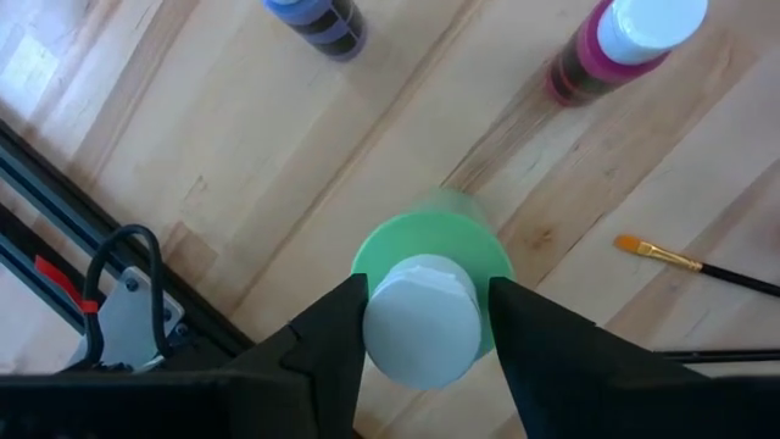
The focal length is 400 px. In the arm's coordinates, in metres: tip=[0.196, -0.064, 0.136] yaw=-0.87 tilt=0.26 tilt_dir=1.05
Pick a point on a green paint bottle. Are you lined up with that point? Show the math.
Green paint bottle: pixel (429, 283)
Where the gripper would land: (429, 292)
Offset right in the image ≈ 0.001 m
Offset up in the image ≈ 0.009 m
Image right, in the arm's axes = (cos(yaw), sin(yaw)) = (cos(-0.87), sin(-0.87)) = (0.645, -0.764)
Image up, in the arm's axes = (-sin(yaw), cos(yaw)) = (0.764, 0.645)
Move = offset right × image right + offset up × image up = 0.001 × (0.645, -0.764) + 0.009 × (0.764, 0.645) = (0.008, 0.005) m
Target = tip + move = (0.196, -0.064) + (0.008, 0.005) = (0.204, -0.059) m
Length of the move = √(0.008² + 0.005²) = 0.009 m
Lined up (within 0.02 m)? 0.009 < 0.02, so yes
